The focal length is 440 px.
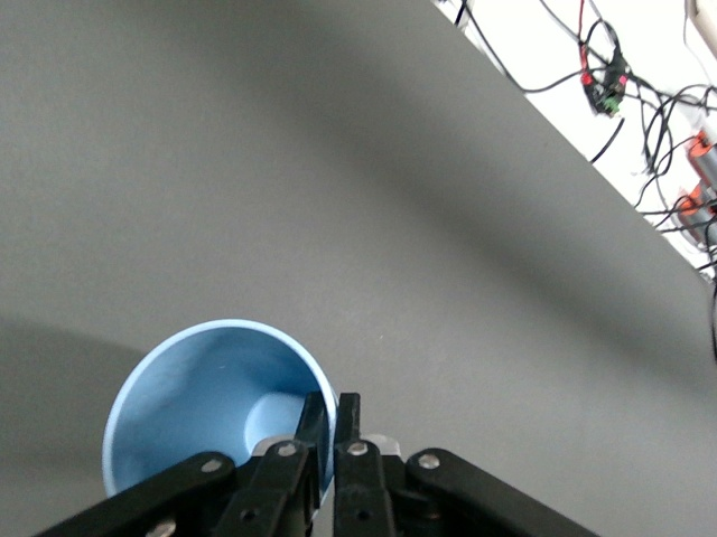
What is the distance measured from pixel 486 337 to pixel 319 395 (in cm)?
29.3

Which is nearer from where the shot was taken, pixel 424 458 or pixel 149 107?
pixel 424 458

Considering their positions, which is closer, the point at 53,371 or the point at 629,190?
the point at 53,371

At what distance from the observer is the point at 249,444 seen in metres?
0.218

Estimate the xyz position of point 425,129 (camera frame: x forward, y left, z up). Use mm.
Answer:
(399, -58, 133)

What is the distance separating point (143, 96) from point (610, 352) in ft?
1.815

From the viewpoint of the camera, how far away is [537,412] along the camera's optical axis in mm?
449

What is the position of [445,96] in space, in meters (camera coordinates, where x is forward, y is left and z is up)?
(0.417, -0.080, 0.171)

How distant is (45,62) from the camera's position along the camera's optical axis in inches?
9.80

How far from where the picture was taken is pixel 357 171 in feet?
1.168

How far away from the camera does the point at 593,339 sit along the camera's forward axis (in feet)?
1.682

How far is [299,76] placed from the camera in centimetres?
33.5

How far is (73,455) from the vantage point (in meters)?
0.240

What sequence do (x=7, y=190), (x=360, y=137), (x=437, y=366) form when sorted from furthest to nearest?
(x=437, y=366)
(x=360, y=137)
(x=7, y=190)

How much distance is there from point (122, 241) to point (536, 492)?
439 millimetres

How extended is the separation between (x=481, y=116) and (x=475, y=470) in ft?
1.324

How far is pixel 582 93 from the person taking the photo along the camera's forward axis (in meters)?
0.552

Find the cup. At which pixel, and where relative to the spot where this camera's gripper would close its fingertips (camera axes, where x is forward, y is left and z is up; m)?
(203, 404), offset (0.016, 0.056, 0.007)
